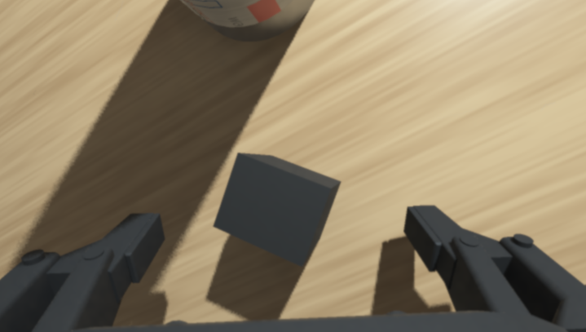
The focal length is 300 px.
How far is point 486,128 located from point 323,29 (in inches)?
2.93

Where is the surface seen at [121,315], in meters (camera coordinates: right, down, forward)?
(-0.086, 0.074, 0.152)

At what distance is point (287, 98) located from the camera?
0.130 meters

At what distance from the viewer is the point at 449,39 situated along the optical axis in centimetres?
11.4

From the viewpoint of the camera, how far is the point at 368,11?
12.2cm

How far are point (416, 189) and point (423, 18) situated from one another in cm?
6.7

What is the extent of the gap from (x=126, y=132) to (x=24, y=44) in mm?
82

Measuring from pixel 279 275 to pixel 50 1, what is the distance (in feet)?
0.602

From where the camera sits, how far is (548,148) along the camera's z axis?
4.21 inches

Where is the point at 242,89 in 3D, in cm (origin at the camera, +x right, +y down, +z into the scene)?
(-2.2, -3.4, 13.5)

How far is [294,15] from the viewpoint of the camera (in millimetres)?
123

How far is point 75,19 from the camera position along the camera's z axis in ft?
0.515

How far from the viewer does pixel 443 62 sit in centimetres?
11.5

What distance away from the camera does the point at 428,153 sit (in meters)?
0.117
